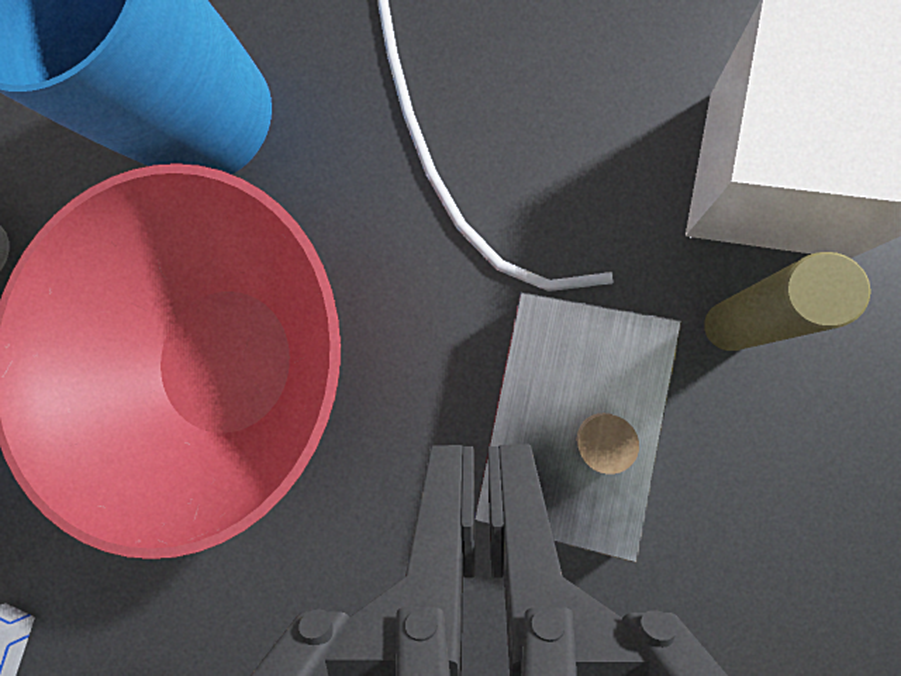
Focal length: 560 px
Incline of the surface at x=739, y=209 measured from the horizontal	90 degrees
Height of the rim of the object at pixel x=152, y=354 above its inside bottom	0.043 metres
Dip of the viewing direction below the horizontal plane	78 degrees
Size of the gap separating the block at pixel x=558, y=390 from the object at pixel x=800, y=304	0.012 metres
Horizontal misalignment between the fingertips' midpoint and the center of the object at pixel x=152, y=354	0.127 metres
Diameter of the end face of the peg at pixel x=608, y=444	0.018 metres
